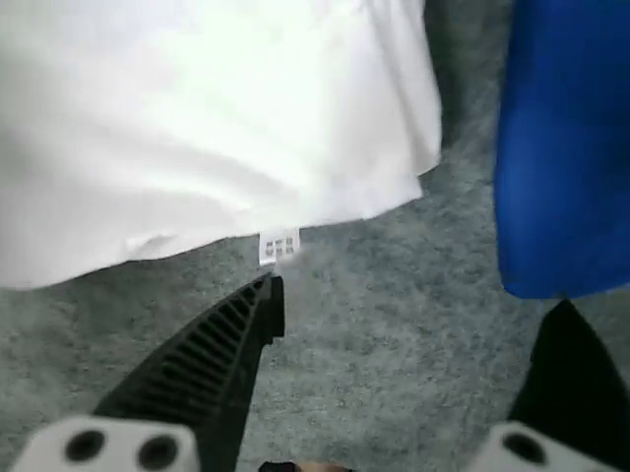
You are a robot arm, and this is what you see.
Question: Which one is deeper in the image, point (144, 370) or point (344, 408)?
Answer: point (344, 408)

Question: How far is point (67, 270) from where the picture was taken, in cm?
Answer: about 18.8 centimeters

Question: Can you tell me whether point (425, 258) or point (524, 146) is closer to the camera?
Answer: point (524, 146)

Question: depth from camera for point (219, 77)
Give it in cm.
Answer: about 13.9 centimeters

Question: Depth reading at point (441, 296), in cm?
Answer: about 18.6 centimeters

Question: Point (425, 258) from point (524, 146), distance, in cm?
Answer: about 5.9 centimeters

Question: Distance from point (441, 296) to point (219, 77), in cm?
Answer: about 12.1 centimeters

